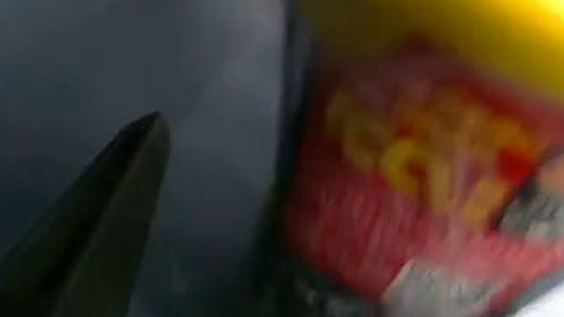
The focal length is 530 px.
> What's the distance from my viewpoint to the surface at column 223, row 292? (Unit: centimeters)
22.4cm
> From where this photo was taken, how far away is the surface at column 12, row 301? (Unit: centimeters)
7.8cm
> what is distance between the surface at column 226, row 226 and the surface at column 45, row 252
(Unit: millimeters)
154mm
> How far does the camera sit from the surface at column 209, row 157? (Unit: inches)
10.2in
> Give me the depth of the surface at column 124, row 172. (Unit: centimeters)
10.4cm
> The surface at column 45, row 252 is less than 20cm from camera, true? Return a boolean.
true
